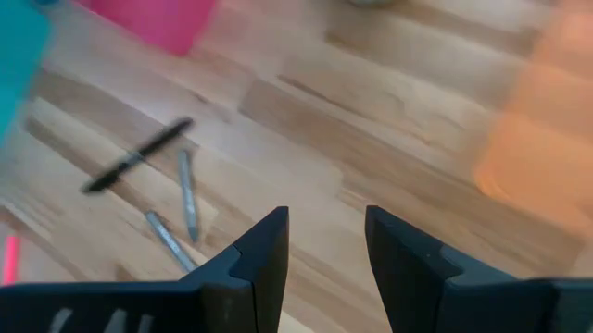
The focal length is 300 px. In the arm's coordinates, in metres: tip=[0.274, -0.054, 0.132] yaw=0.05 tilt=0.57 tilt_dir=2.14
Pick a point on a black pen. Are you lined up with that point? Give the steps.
Black pen: at (106, 179)
Going straight down, the gripper lands at: (369, 212)
Error right in the image ≈ -0.267 m
Error up in the image ≈ 0.031 m
Image right, in the arm's axes = (cos(yaw), sin(yaw)) = (cos(0.05), sin(0.05)) = (0.999, 0.050)
Image up, in the arm's axes = (-sin(yaw), cos(yaw)) = (-0.050, 0.999)
Move = error right · image right + error up · image up = -0.267 · (0.999, 0.050) + 0.031 · (-0.050, 0.999) = (-0.268, 0.018) m
Goal = tip + move = (0.274, -0.054) + (-0.268, 0.018) = (0.006, -0.036) m
Length of the move = √((-0.268)² + 0.018²) = 0.269 m
Lined up (within 0.02 m)? 0.269 ≥ 0.02, so no
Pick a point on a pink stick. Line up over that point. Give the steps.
Pink stick: at (11, 251)
Going straight down, the gripper lands at: (369, 212)
Error right in the image ≈ -0.395 m
Error up in the image ≈ -0.046 m
Image right, in the arm's axes = (cos(yaw), sin(yaw)) = (cos(0.05), sin(0.05)) = (0.999, 0.050)
Image up, in the arm's axes = (-sin(yaw), cos(yaw)) = (-0.050, 0.999)
Move = error right · image right + error up · image up = -0.395 · (0.999, 0.050) + (-0.046) · (-0.050, 0.999) = (-0.392, -0.066) m
Goal = tip + move = (0.274, -0.054) + (-0.392, -0.066) = (-0.118, -0.120) m
Length of the move = √((-0.392)² + (-0.066)²) = 0.398 m
Lined up before moving (within 0.02 m)? 0.398 ≥ 0.02, so no
